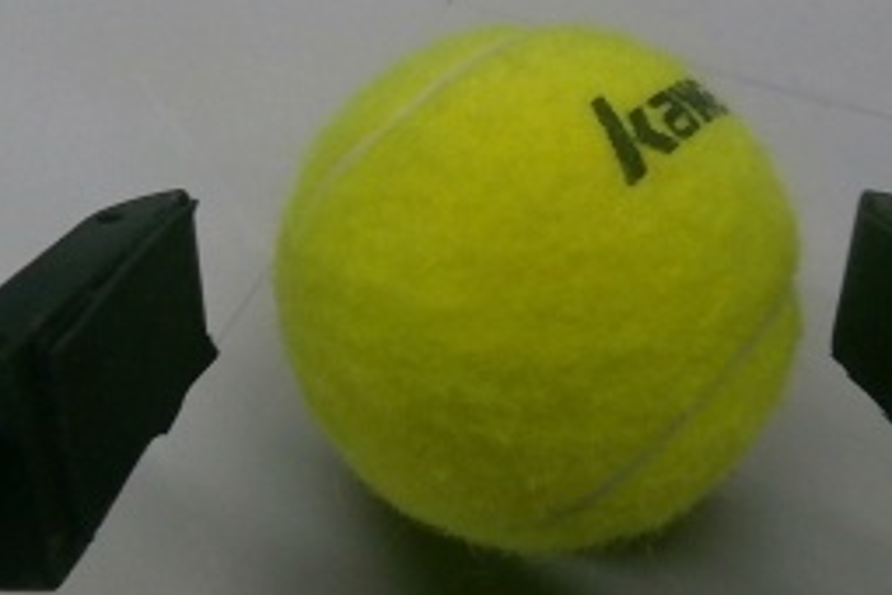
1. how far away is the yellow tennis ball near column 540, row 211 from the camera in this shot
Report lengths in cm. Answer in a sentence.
From the viewpoint of this photo, the yellow tennis ball near column 540, row 211 is 7.2 centimetres away.
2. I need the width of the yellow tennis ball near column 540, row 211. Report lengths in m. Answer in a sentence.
A grasp on the yellow tennis ball near column 540, row 211 requires a jaw opening of about 0.056 metres.
